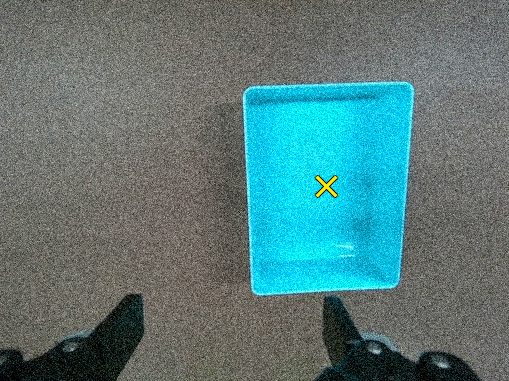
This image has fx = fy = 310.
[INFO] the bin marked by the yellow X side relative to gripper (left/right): Right.
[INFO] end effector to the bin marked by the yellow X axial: 38.9 cm.
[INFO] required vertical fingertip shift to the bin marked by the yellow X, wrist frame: 2.5 cm up.
